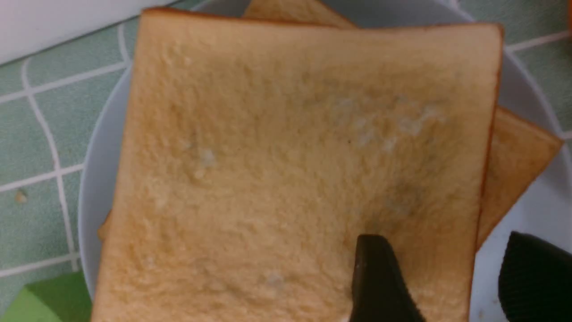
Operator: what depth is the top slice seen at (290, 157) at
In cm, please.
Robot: 13.1
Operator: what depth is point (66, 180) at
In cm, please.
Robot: 18.0
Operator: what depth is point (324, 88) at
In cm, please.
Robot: 13.1
